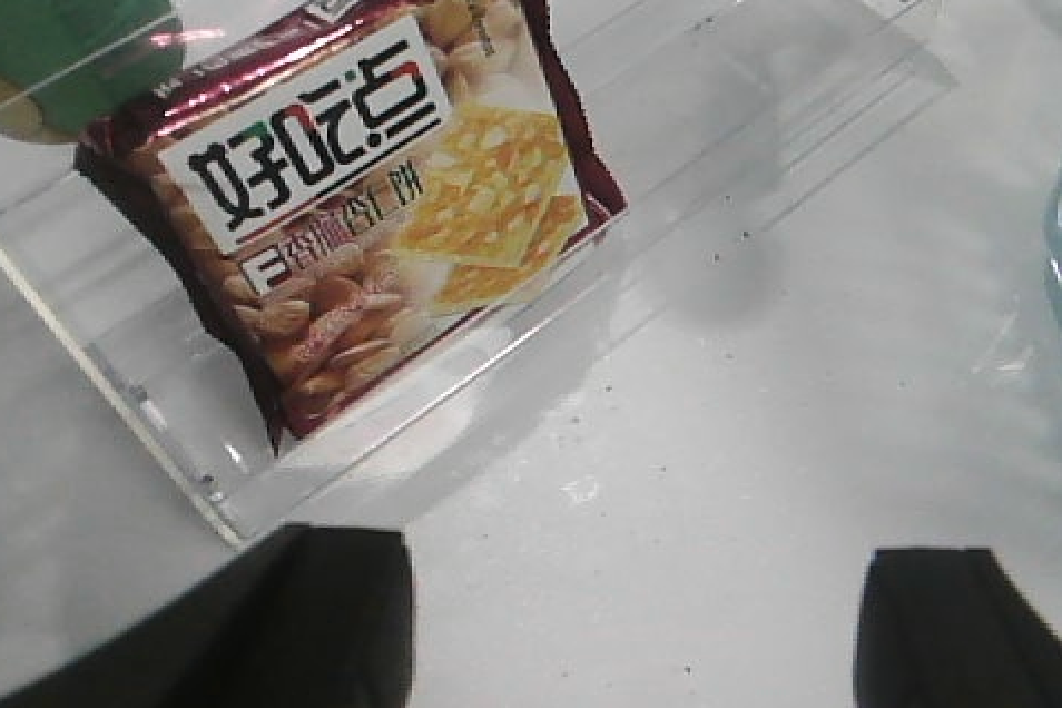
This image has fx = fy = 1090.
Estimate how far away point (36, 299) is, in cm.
29.3
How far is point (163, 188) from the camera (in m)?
0.29
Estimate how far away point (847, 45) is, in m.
0.47
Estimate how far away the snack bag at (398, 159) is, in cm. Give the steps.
Real size ≈ 13.5 cm
Endpoints: (185, 287), (559, 63)
Size in pixels = √((559 - 185)² + (287 - 63)²) = 436 px
Distance from the camera = focal length · real size / size in pixels = 1090 · 13.5 / 436 = 33.8 cm
